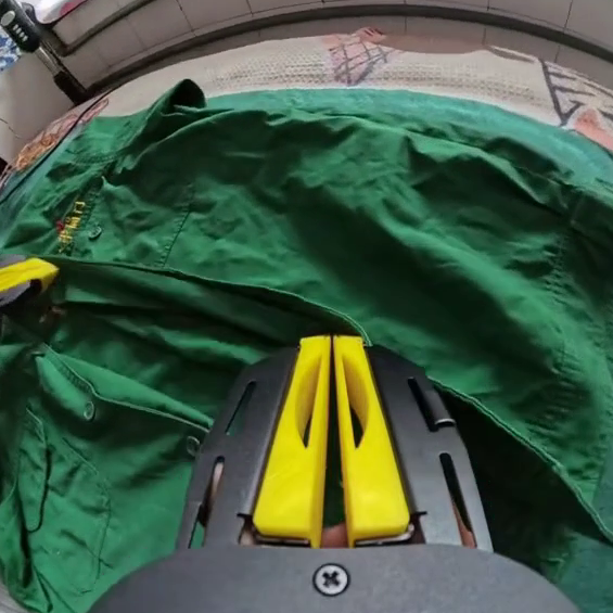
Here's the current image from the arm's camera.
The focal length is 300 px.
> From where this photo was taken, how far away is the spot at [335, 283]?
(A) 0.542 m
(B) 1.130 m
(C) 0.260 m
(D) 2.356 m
C
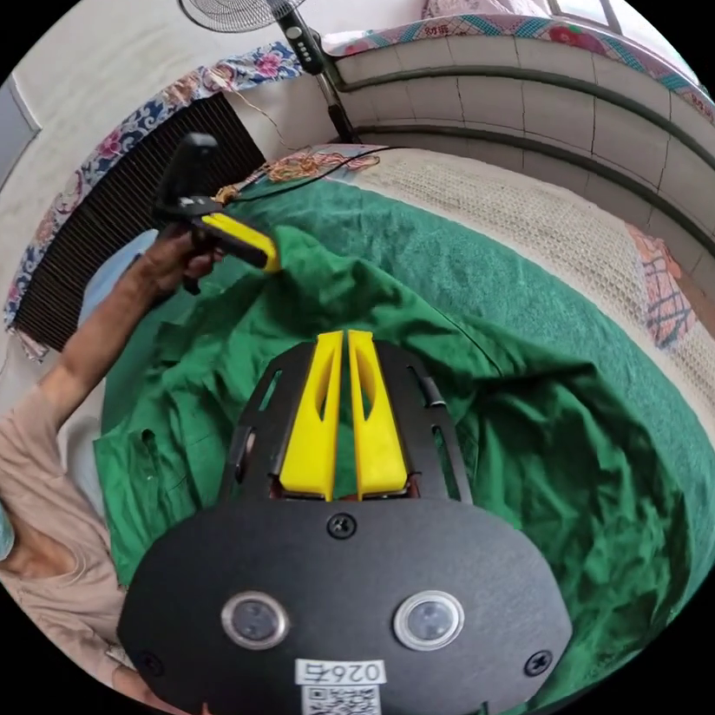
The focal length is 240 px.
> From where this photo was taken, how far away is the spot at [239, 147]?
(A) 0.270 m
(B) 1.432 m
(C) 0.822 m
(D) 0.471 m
C
